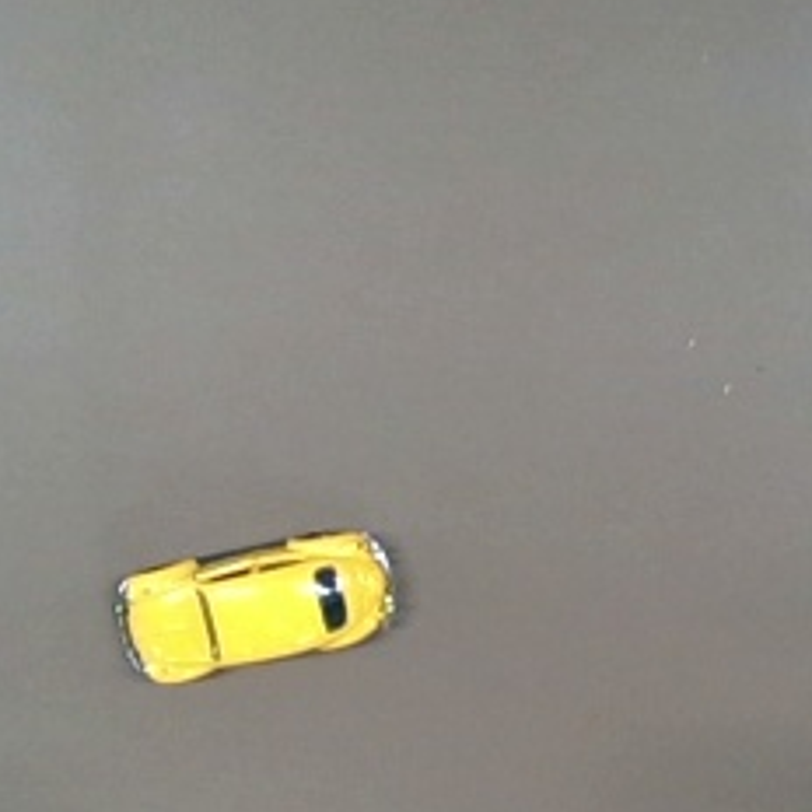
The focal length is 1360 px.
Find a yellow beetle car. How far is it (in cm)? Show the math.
Pixel: (316, 593)
Edge pixels: (123, 634), (390, 576)
Apparent size = sqrt((390 - 123)^2 + (634 - 576)^2) = 273 px
Physical size ≈ 10.9 cm
Depth = focal length * physical size / apparent size = 1360 * 10.9 / 273 = 54.3 cm
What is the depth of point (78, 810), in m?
0.574
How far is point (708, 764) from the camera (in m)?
0.566
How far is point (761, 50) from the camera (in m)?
0.528
